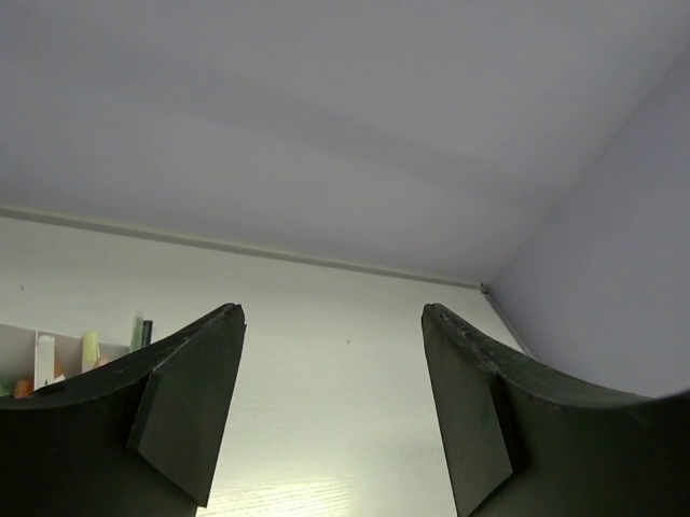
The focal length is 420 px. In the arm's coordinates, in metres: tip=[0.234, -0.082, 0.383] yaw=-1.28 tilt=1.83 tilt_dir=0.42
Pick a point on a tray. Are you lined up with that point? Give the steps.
Tray: pixel (17, 346)
Going straight down, the gripper lands: below the image
Error right in the image ≈ -0.189 m
Error up in the image ≈ 0.147 m
Image right, in the arm's axes = (cos(yaw), sin(yaw)) = (cos(-1.28), sin(-1.28)) = (0.287, -0.958)
Image up, in the arm's axes = (-sin(yaw), cos(yaw)) = (0.958, 0.287)
Move = error right × image right + error up × image up = -0.189 × (0.287, -0.958) + 0.147 × (0.958, 0.287) = (0.087, 0.223) m
New position = tip + move = (0.234, -0.082) + (0.087, 0.223) = (0.321, 0.141) m
Length of the move = √(0.087² + 0.223²) = 0.239 m
Lined up (within 0.02 m)? 0.239 ≥ 0.02, so no
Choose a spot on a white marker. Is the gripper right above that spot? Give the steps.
White marker: pixel (42, 361)
Going straight down, the gripper lands: below the image
Error right in the image ≈ -0.160 m
Error up in the image ≈ 0.134 m
Image right, in the arm's axes = (cos(yaw), sin(yaw)) = (cos(-1.28), sin(-1.28)) = (0.287, -0.958)
Image up, in the arm's axes = (-sin(yaw), cos(yaw)) = (0.958, 0.287)
Move = error right × image right + error up × image up = -0.160 × (0.287, -0.958) + 0.134 × (0.958, 0.287) = (0.082, 0.192) m
New position = tip + move = (0.234, -0.082) + (0.082, 0.192) = (0.316, 0.110) m
Length of the move = √(0.082² + 0.192²) = 0.209 m
Lined up (within 0.02 m)? 0.209 ≥ 0.02, so no
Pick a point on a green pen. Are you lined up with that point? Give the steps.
Green pen: pixel (138, 332)
Going straight down, the gripper lands: below the image
Error right in the image ≈ -0.105 m
Error up in the image ≈ 0.199 m
Image right, in the arm's axes = (cos(yaw), sin(yaw)) = (cos(-1.28), sin(-1.28)) = (0.287, -0.958)
Image up, in the arm's axes = (-sin(yaw), cos(yaw)) = (0.958, 0.287)
Move = error right × image right + error up × image up = -0.105 × (0.287, -0.958) + 0.199 × (0.958, 0.287) = (0.161, 0.158) m
New position = tip + move = (0.234, -0.082) + (0.161, 0.158) = (0.395, 0.076) m
Length of the move = √(0.161² + 0.158²) = 0.226 m
Lined up (within 0.02 m)? 0.226 ≥ 0.02, so no
